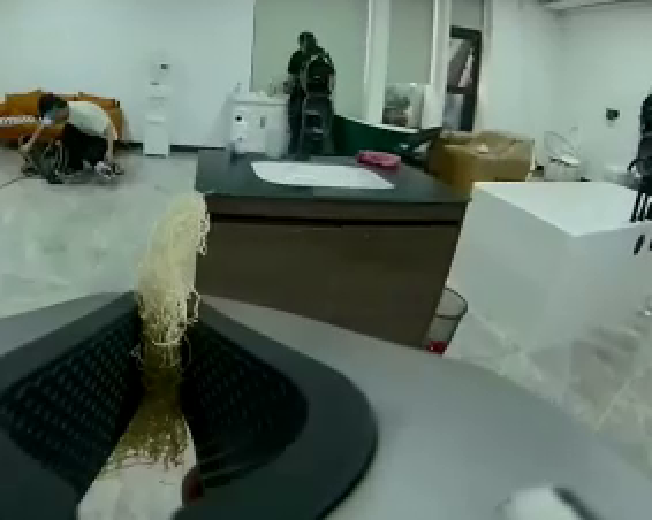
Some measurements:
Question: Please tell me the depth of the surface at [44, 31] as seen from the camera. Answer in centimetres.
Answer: 261.7 centimetres

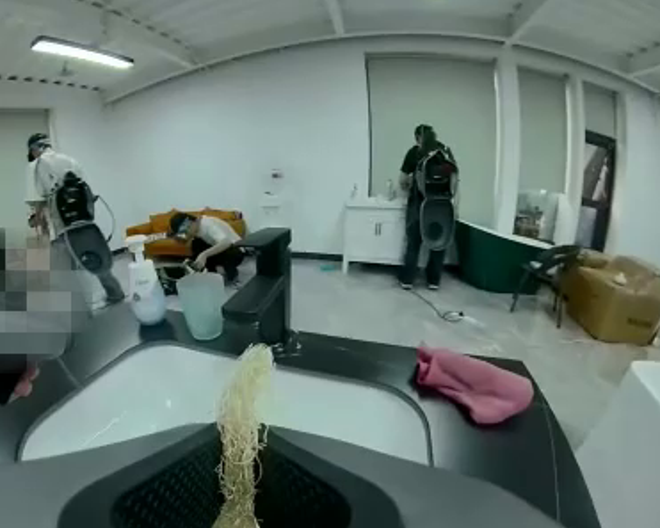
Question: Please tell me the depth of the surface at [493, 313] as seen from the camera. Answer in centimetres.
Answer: 236.8 centimetres

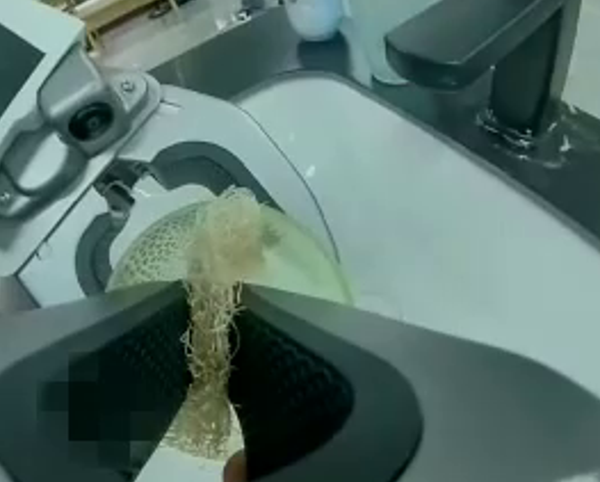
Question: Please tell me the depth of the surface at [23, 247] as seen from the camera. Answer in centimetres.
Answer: 11.2 centimetres

